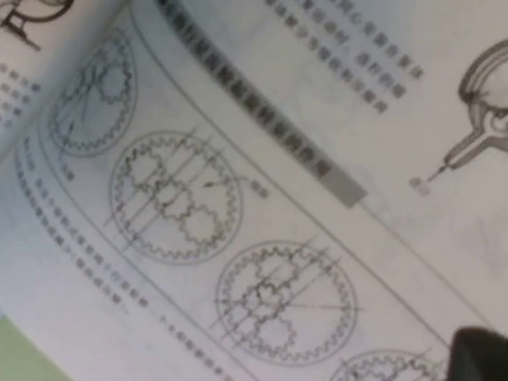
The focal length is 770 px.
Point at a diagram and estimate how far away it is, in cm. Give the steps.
Position in the image: (284, 294)
Endpoints: (217, 303), (355, 303)
Apparent size = 355 - 217 = 138 px
True size ~ 3.6 cm
Depth = focal length * true size / apparent size = 770 * 3.6 / 138 = 20.1 cm
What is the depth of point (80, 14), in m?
0.22
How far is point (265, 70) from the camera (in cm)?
18.2
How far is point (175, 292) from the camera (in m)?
0.21
